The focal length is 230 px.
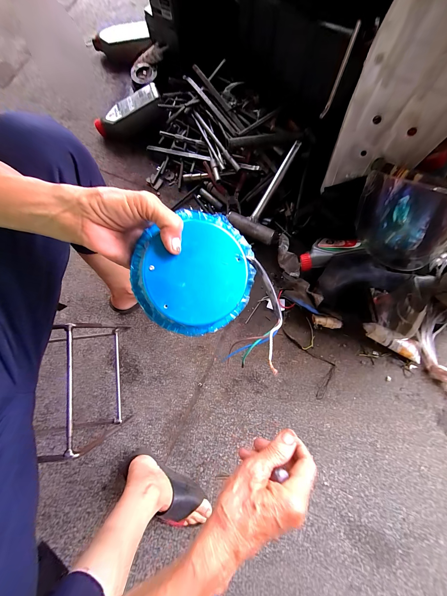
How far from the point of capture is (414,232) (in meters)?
0.560

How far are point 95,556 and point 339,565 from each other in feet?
1.843

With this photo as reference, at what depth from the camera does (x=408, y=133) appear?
0.493 meters

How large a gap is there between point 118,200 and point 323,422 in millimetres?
671

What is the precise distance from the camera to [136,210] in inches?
8.19

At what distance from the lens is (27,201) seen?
0.214m

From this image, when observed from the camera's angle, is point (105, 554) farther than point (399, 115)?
No

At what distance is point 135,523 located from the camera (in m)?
0.400

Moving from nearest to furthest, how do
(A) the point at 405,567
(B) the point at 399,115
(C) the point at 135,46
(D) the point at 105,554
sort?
(D) the point at 105,554
(B) the point at 399,115
(A) the point at 405,567
(C) the point at 135,46

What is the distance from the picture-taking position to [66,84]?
789 mm

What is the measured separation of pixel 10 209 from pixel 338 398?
0.732 meters

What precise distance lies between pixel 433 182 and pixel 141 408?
835mm

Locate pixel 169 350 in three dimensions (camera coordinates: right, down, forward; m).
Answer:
(-0.149, 0.145, 0.634)

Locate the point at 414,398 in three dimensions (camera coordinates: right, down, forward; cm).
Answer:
(50.8, 26.6, 60.5)

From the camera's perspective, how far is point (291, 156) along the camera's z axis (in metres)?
0.671

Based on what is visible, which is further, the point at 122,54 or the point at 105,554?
the point at 122,54

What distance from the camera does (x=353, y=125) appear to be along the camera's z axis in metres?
0.539

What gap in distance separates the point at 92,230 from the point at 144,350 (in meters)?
0.479

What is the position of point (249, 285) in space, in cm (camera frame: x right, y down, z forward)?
(3.1, -1.5, 27.8)

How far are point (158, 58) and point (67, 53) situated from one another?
410mm

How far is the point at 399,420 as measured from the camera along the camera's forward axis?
1.939 ft

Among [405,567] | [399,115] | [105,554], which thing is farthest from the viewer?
[405,567]
